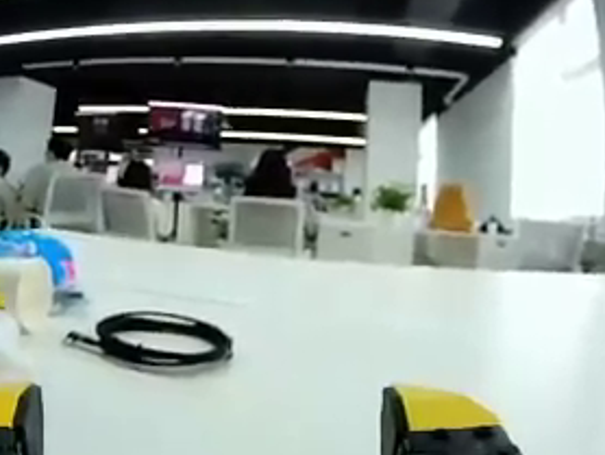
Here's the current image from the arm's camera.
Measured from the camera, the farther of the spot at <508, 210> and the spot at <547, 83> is the spot at <508, 210>.
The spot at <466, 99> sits 19 feet from the camera.
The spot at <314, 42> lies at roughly 17 feet from the camera.
